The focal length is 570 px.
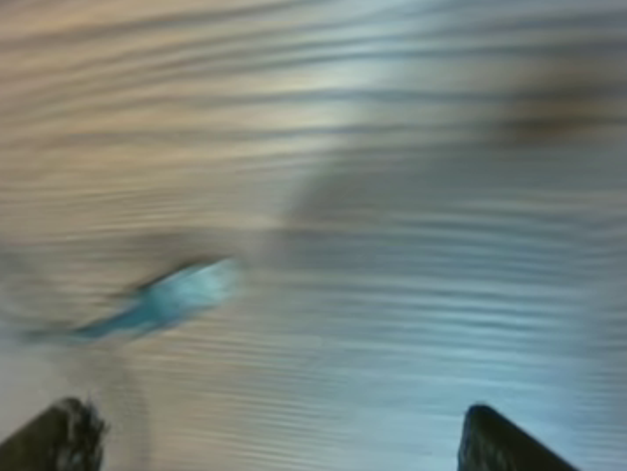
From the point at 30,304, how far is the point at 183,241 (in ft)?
0.264

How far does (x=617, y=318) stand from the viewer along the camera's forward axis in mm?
147

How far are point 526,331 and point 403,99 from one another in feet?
0.231

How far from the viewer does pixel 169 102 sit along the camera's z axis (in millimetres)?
169

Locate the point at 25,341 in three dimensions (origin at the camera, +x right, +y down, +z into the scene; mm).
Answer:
(-117, 43, 226)

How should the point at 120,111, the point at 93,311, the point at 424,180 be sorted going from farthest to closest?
1. the point at 93,311
2. the point at 120,111
3. the point at 424,180

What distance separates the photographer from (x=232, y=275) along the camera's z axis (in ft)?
0.596

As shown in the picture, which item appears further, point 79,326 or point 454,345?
point 79,326

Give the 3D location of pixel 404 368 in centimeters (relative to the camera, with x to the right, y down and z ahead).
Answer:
(2.7, 3.9, 17.2)

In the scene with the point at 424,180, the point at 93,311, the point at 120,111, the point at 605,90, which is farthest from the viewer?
the point at 93,311

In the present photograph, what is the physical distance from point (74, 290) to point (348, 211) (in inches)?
4.41

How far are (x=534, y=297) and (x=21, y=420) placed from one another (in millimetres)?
217

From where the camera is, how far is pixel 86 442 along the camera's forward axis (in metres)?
0.086

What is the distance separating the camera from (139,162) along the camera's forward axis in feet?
0.589

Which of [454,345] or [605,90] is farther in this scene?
[454,345]

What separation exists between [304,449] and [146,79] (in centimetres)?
13.1

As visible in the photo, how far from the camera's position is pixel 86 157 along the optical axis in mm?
186

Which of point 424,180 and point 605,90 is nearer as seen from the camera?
point 605,90

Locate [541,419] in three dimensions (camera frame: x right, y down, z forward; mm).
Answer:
(64, 51, 163)

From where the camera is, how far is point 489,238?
0.151 meters

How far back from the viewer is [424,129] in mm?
147

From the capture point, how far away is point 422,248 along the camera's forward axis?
158mm

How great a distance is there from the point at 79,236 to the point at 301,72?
10.1 centimetres
